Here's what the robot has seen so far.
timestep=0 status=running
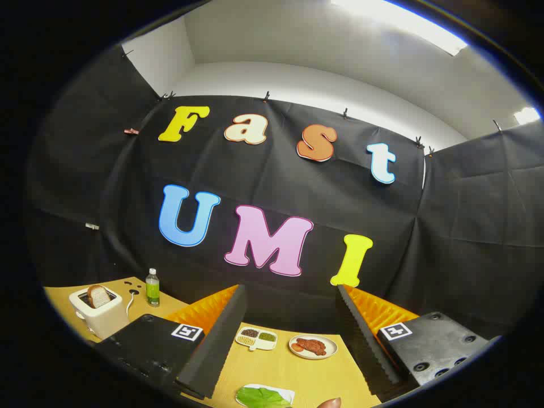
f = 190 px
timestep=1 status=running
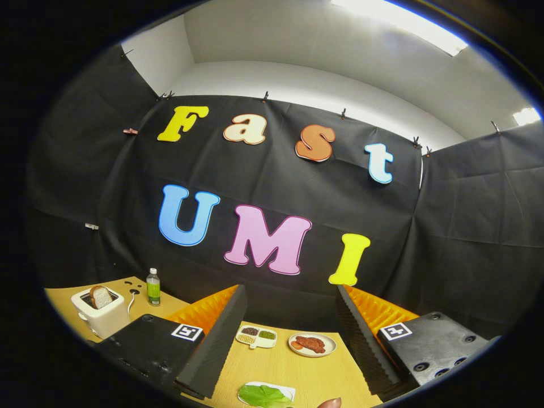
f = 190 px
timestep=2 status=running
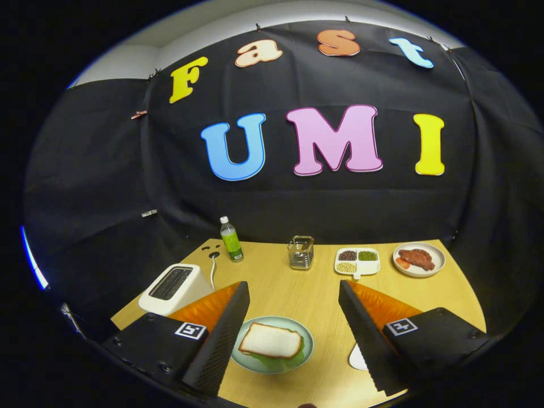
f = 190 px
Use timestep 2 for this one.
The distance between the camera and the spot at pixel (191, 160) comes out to 878mm.
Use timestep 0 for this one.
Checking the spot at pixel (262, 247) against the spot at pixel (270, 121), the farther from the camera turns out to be the spot at pixel (270, 121).
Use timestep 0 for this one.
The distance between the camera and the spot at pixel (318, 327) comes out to 697mm.
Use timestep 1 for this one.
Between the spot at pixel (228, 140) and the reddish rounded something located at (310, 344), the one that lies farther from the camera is the spot at pixel (228, 140).
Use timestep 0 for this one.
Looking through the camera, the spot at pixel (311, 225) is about 803mm away.
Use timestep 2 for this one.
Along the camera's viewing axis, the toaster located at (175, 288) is 358mm out.
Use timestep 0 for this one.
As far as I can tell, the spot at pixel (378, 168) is 841mm from the camera.
